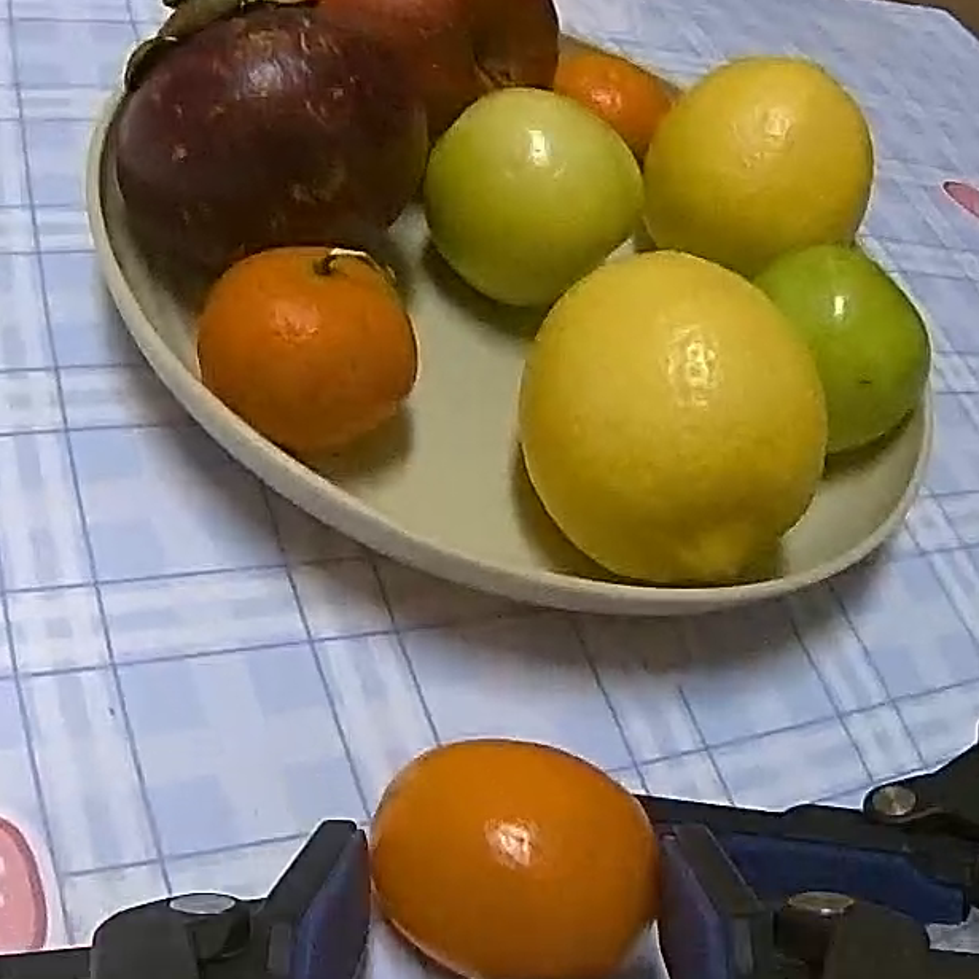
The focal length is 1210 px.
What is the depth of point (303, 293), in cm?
20.4
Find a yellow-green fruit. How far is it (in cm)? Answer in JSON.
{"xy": [674, 424], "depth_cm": 19.9}
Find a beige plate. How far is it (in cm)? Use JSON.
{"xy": [435, 452], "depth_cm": 23.6}
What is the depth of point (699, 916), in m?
0.12
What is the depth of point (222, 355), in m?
0.20
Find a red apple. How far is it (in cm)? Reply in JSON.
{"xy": [462, 0], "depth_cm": 24.9}
